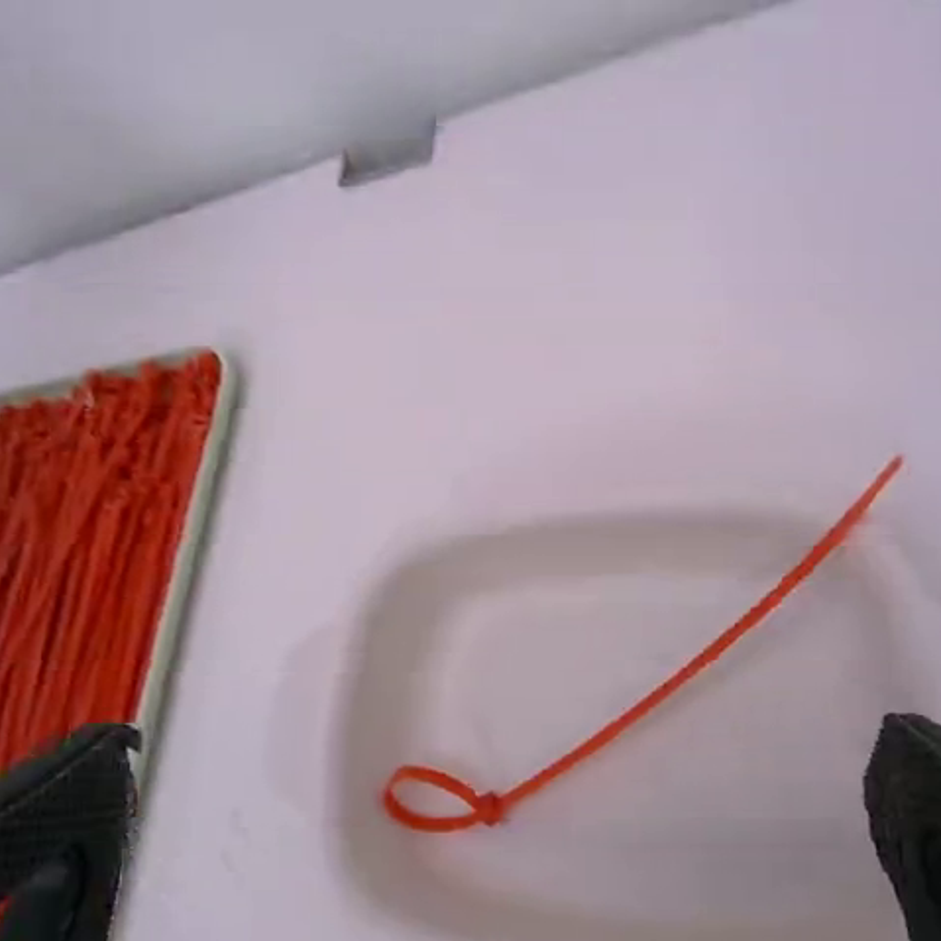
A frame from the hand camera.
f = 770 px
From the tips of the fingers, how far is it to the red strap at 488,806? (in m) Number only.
0.189
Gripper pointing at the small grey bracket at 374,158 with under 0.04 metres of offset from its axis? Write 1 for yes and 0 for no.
0
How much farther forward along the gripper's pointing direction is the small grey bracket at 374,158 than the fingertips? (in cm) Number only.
43.3
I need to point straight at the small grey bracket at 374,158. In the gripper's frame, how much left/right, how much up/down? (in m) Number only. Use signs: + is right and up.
-0.080, 0.045
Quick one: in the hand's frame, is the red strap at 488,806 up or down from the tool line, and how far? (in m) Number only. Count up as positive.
-0.145
